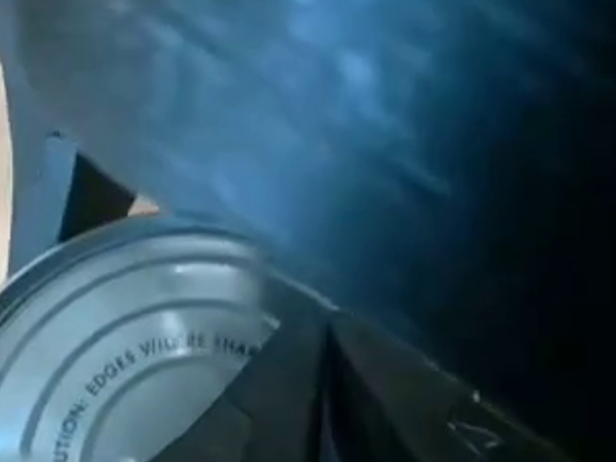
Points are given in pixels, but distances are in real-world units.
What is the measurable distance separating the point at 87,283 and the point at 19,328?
14 mm

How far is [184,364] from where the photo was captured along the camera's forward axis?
11.3 cm

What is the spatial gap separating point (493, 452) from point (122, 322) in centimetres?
7.0

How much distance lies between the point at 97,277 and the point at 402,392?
6.1 centimetres

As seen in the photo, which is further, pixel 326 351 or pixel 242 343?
pixel 242 343

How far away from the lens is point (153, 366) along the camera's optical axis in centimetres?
11.3

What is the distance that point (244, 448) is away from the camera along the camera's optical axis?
0.06 metres

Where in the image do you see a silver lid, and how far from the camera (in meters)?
(104, 368), 0.113 meters

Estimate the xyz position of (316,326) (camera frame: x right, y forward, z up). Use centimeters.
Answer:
(0.1, 10.0, -1.4)

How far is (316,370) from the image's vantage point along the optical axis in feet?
0.27

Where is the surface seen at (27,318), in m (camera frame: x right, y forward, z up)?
(-0.048, 0.112, -0.015)

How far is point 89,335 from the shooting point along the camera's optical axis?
0.11 metres

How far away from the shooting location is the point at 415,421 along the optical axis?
2.74 inches

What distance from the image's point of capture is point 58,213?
12.0 cm

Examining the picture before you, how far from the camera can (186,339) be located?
0.372 feet

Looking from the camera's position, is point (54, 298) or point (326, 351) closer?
point (326, 351)
